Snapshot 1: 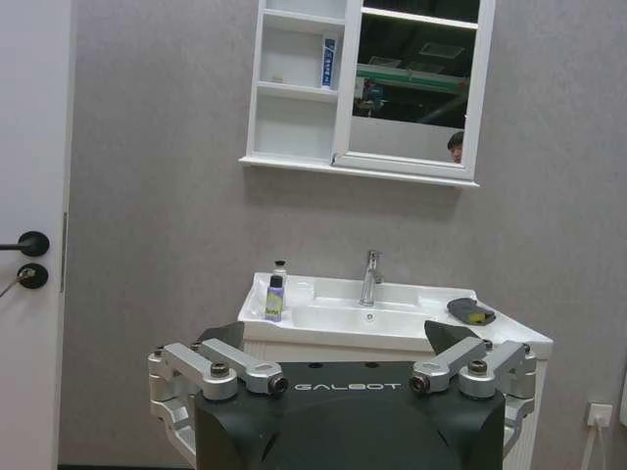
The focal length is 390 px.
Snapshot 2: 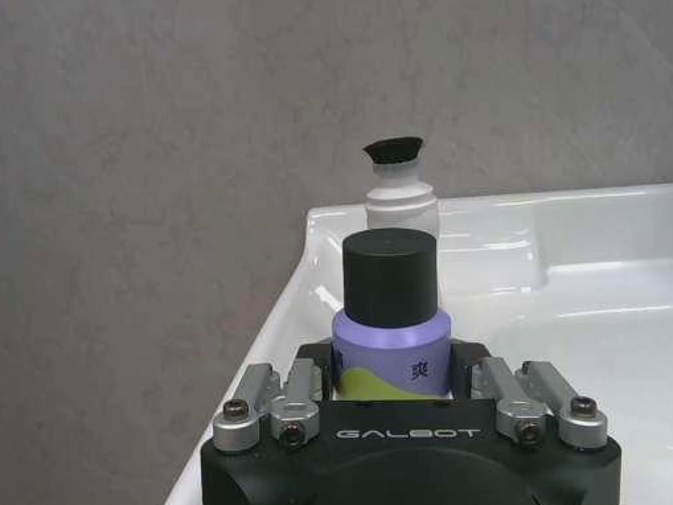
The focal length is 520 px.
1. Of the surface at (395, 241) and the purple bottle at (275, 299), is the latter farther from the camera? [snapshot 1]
no
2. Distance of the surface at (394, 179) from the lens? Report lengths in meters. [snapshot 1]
1.37m.
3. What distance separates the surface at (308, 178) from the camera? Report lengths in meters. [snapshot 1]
The depth is 1.35m.
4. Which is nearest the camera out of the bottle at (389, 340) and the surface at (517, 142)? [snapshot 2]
The bottle at (389, 340) is in front.
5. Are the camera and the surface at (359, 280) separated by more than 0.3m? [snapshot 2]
no
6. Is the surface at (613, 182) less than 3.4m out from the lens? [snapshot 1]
yes
